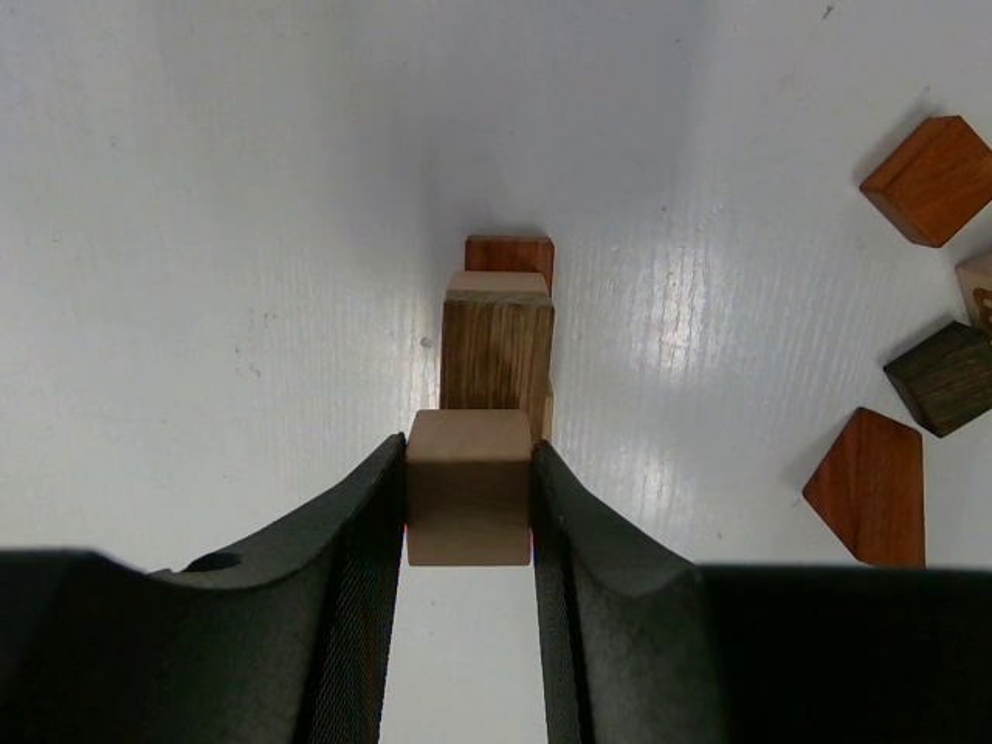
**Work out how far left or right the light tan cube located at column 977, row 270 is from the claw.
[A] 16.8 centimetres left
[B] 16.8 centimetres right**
[B] 16.8 centimetres right

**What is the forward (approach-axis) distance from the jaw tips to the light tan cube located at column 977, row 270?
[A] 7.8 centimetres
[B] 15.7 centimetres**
[A] 7.8 centimetres

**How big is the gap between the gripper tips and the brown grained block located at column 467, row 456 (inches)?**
0.5 inches

